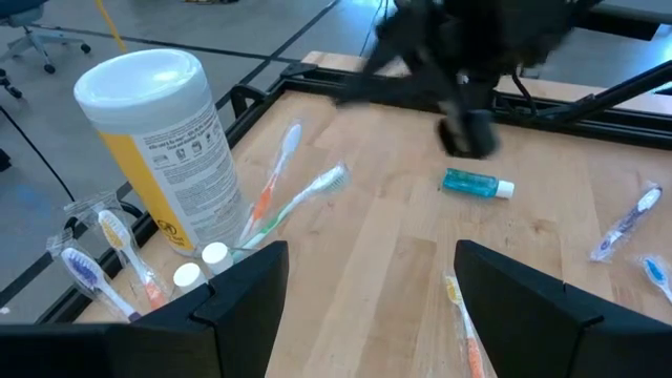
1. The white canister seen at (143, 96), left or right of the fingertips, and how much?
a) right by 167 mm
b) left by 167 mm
b
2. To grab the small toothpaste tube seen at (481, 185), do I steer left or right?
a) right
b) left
a
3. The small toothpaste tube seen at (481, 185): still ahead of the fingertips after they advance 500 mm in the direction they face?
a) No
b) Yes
a
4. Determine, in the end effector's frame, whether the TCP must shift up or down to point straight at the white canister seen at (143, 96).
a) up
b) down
a
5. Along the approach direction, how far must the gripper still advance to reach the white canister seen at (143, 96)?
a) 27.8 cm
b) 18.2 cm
b
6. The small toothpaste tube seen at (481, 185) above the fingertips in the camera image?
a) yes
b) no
a
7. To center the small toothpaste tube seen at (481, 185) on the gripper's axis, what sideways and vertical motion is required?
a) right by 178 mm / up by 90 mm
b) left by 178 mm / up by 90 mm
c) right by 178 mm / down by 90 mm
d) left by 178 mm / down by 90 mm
c
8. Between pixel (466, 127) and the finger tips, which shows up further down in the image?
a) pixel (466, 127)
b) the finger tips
b
